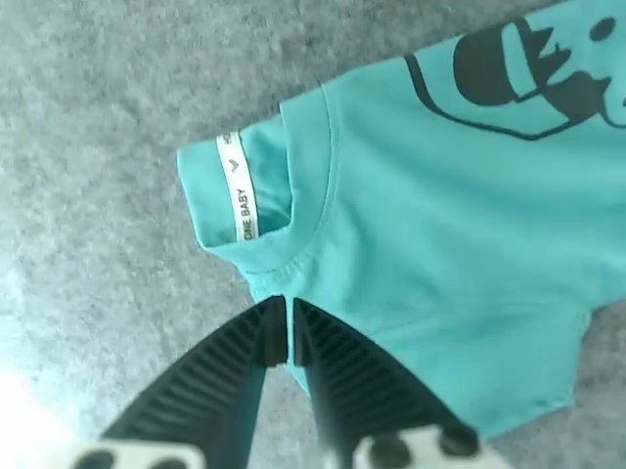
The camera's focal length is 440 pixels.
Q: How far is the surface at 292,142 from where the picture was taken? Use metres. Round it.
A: 0.19 metres
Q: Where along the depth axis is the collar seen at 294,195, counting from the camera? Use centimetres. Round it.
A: 20 centimetres
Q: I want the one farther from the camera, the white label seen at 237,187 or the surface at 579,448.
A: the surface at 579,448
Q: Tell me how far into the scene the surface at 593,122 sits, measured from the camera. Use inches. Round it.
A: 8 inches
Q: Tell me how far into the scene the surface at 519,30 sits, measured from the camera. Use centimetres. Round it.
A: 19 centimetres
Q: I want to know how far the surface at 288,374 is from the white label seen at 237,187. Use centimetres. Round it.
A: 11 centimetres
